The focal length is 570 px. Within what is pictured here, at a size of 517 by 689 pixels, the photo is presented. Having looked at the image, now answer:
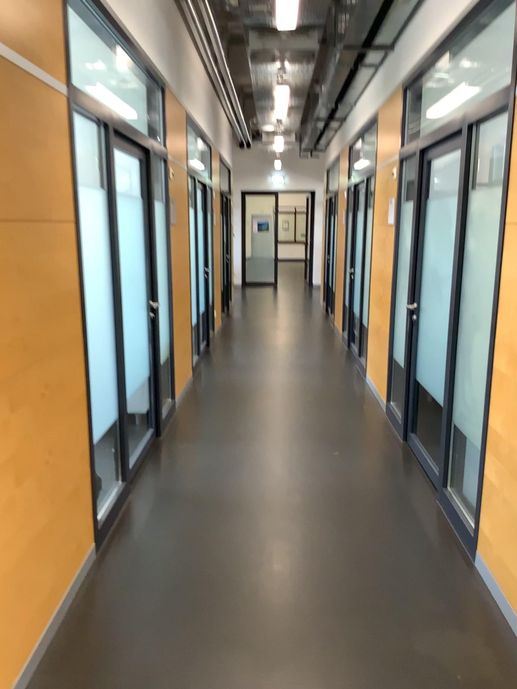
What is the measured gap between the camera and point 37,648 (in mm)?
2084

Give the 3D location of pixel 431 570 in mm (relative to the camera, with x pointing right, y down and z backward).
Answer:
(793, 1069, -2615)

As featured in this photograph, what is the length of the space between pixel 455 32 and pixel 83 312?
245 centimetres

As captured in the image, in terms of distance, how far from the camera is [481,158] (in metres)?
2.84

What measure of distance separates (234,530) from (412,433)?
6.17 feet

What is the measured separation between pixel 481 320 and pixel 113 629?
216cm

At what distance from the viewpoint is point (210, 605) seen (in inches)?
93.7

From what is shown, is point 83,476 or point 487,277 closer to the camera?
point 83,476

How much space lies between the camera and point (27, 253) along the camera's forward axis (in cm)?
194

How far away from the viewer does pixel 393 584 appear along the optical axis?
8.27ft

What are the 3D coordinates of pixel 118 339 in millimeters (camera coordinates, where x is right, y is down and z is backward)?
(-869, 14, -3576)

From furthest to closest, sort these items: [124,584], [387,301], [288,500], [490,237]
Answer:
[387,301]
[288,500]
[490,237]
[124,584]

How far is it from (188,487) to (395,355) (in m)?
2.08

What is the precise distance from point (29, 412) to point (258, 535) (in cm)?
144

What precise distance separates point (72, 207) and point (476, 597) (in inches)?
93.6

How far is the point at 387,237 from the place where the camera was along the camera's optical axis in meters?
4.74

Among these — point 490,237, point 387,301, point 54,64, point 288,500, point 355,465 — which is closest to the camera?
point 54,64

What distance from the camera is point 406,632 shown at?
223 centimetres

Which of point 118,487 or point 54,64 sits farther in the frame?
point 118,487

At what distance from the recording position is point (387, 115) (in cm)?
468

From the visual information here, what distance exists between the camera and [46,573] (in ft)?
7.03

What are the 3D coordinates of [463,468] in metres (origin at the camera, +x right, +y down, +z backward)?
(1.07, 0.69, -2.98)

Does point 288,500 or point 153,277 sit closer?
point 288,500
